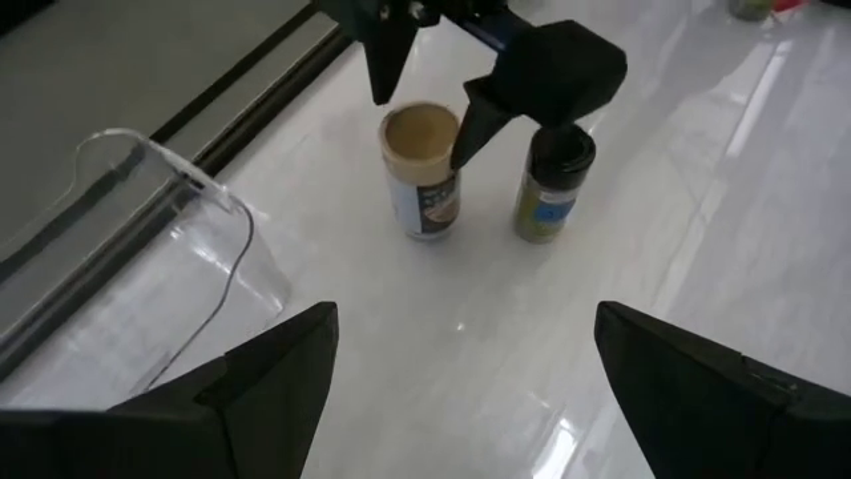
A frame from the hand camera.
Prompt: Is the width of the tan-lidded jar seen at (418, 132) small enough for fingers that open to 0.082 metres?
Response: Yes

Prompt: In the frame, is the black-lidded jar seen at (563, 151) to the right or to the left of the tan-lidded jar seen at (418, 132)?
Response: Right

